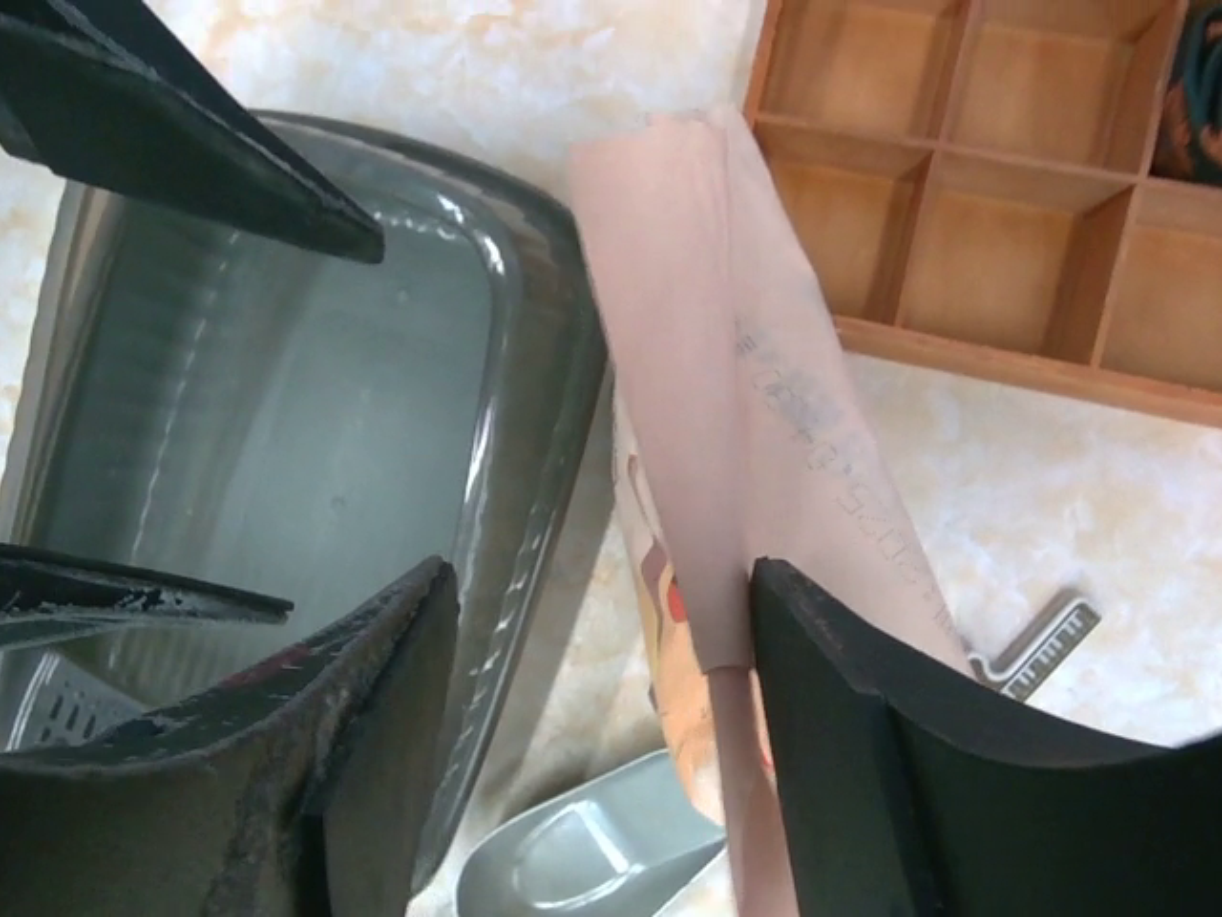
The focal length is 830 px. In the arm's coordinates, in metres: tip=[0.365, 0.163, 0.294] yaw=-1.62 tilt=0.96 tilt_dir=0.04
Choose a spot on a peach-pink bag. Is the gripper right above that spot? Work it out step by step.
Peach-pink bag: pixel (757, 447)
Spot straight below the gripper: (690, 550)
Offset right in the picture ~ 0.027 m
Offset up in the picture ~ 0.024 m
Picture right, in the arm's axes = (cos(yaw), sin(yaw)) = (cos(-1.62), sin(-1.62)) = (-0.049, -0.999)
Picture up, in the arm's axes = (-sin(yaw), cos(yaw)) = (0.999, -0.049)
Move = offset right * picture right + offset up * picture up = 0.027 * (-0.049, -0.999) + 0.024 * (0.999, -0.049) = (0.023, -0.028) m
Target = tip + move = (0.365, 0.163) + (0.023, -0.028) = (0.388, 0.135) m
Distance to move = sqrt(0.023**2 + (-0.028)**2) = 0.036 m
Lined up (within 0.02 m)? 0.036 >= 0.02, so no
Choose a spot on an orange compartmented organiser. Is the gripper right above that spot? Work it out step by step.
Orange compartmented organiser: pixel (1037, 268)
Spot straight below the gripper: (690, 550)
Offset right in the picture ~ 0.170 m
Offset up in the picture ~ 0.136 m
Picture right, in the arm's axes = (cos(yaw), sin(yaw)) = (cos(-1.62), sin(-1.62)) = (-0.049, -0.999)
Picture up, in the arm's axes = (-sin(yaw), cos(yaw)) = (0.999, -0.049)
Move = offset right * picture right + offset up * picture up = 0.170 * (-0.049, -0.999) + 0.136 * (0.999, -0.049) = (0.128, -0.176) m
Target = tip + move = (0.365, 0.163) + (0.128, -0.176) = (0.493, -0.013) m
Distance to move = sqrt(0.128**2 + (-0.176)**2) = 0.218 m
Lined up (within 0.02 m)? 0.218 >= 0.02, so no
